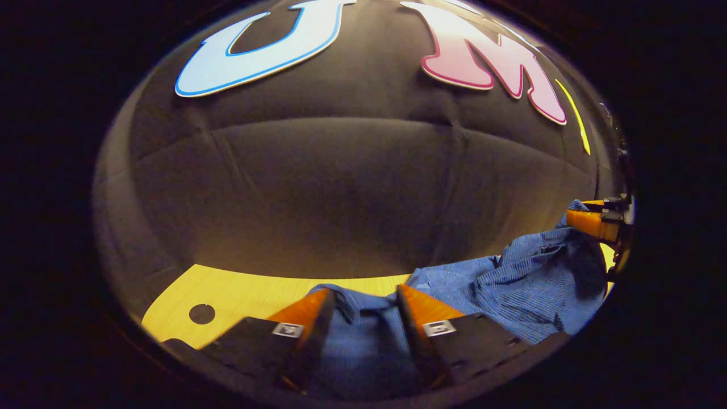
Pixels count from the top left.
[INFO] viewer distance to point x=481, y=245: 25.8 cm.
[INFO] lens-to-bench near x=239, y=287 distance: 24.1 cm.
[INFO] point x=278, y=272 observed depth: 26.1 cm.
[INFO] point x=442, y=203 or point x=296, y=107 farther away: Point x=442, y=203.
[INFO] camera range to point x=404, y=141: 20.8 cm.
[INFO] point x=281, y=162 depth from viewpoint: 20.9 cm.
[INFO] sensor-to-point x=463, y=211 distance: 23.7 cm.
[INFO] the bench near x=239, y=287 to point x=281, y=162 dist: 25.7 cm.
